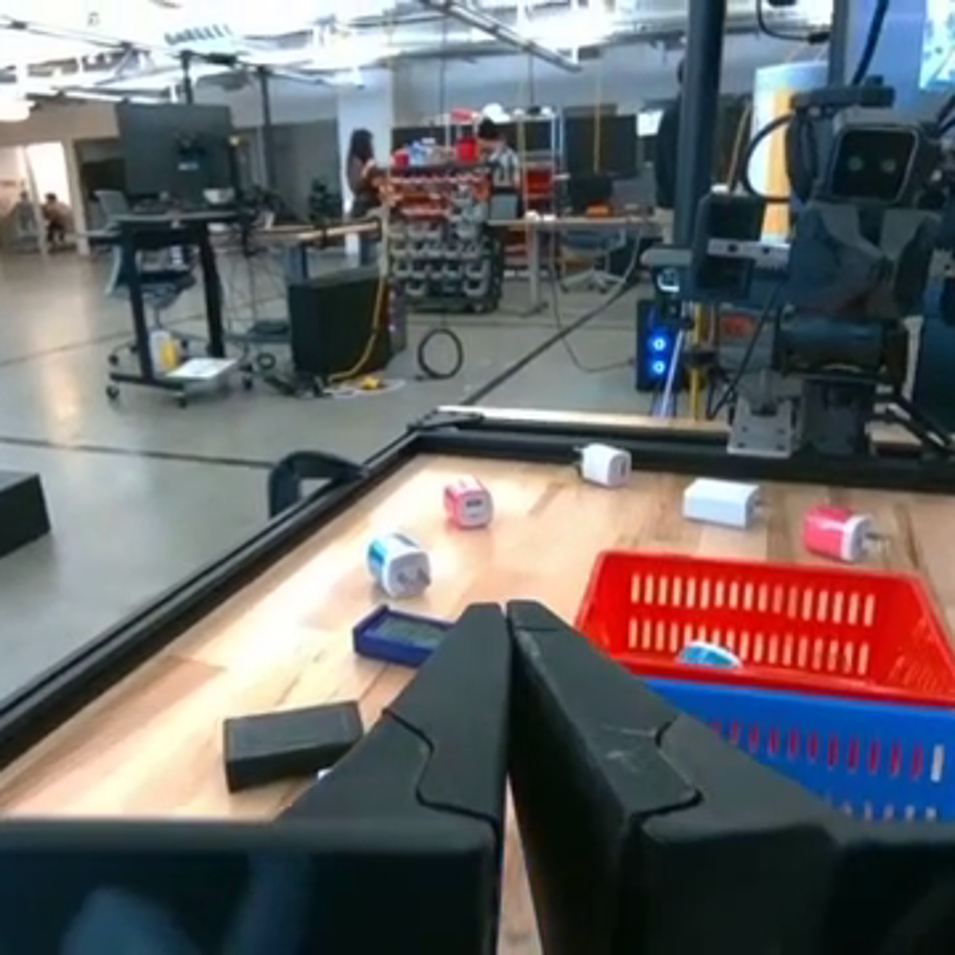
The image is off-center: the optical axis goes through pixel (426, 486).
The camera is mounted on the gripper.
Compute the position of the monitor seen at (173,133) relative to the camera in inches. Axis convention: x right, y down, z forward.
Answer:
-42.3, -58.7, 142.7
